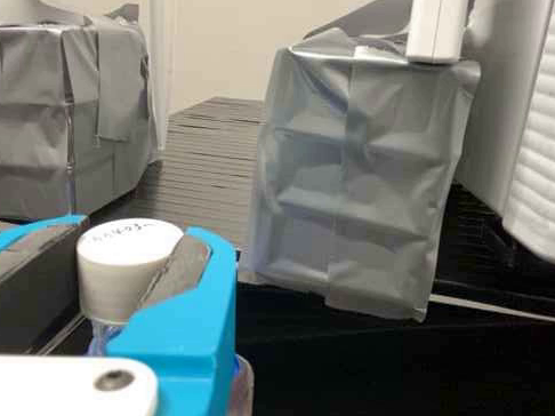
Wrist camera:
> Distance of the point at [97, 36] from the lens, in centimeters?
30.0 centimeters
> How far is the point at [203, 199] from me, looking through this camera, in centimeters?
36.4 centimeters
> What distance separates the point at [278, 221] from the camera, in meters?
0.241 meters
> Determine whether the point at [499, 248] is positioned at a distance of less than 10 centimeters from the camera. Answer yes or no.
No
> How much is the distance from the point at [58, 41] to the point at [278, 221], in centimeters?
15.2 centimeters
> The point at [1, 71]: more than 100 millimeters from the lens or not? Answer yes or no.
Yes
